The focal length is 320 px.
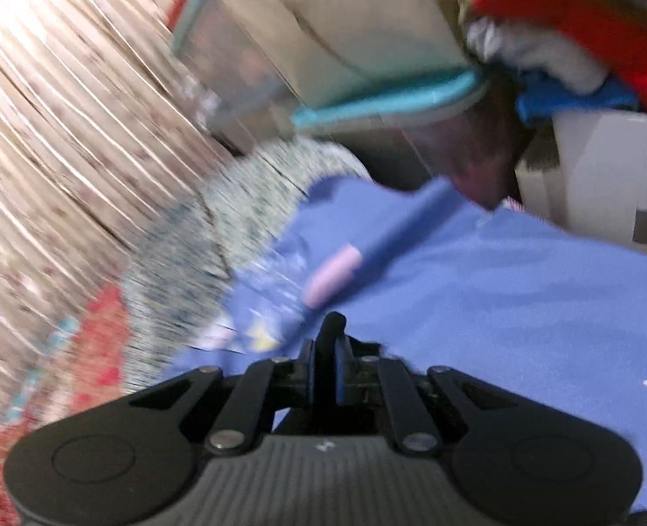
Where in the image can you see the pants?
(331, 326)

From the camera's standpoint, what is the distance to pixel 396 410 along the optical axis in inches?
2.58

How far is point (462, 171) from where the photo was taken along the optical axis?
35.2cm

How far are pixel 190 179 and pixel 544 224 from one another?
1.120m

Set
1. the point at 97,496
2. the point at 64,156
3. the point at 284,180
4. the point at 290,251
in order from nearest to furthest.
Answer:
the point at 97,496 → the point at 290,251 → the point at 284,180 → the point at 64,156

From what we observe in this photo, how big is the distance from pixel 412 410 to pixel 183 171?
3.884ft

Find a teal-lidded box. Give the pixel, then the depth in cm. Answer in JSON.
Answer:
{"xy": [375, 105], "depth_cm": 35.9}

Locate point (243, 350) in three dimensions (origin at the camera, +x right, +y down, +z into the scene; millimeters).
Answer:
(-99, 108, 387)

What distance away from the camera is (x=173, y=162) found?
1036 millimetres

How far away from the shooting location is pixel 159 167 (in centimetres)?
101.6

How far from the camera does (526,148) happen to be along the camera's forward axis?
0.308 m

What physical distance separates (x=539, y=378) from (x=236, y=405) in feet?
0.660

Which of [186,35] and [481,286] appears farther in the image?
[186,35]

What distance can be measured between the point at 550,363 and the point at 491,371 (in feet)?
0.149

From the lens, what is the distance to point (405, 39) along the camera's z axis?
273 mm

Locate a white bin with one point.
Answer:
(602,171)

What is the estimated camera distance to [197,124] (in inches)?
39.98

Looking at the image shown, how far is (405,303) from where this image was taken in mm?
293

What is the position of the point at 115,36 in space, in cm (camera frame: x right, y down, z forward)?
(-72.4, -79.5, 75.5)

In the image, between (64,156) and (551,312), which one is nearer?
(551,312)
